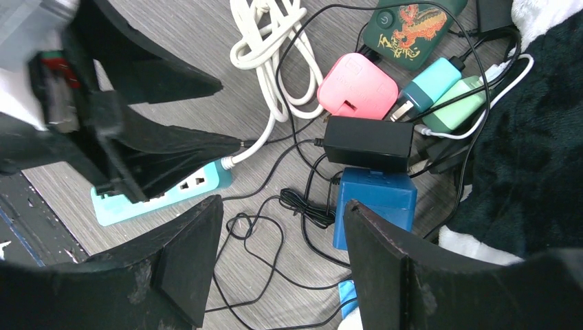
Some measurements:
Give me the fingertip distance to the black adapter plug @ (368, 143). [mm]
119 mm.
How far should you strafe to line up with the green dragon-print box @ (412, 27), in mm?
About 100 mm to the right.
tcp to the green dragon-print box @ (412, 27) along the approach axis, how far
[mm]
It's 147 mm.
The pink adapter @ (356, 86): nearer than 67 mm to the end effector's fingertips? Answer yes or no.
No.
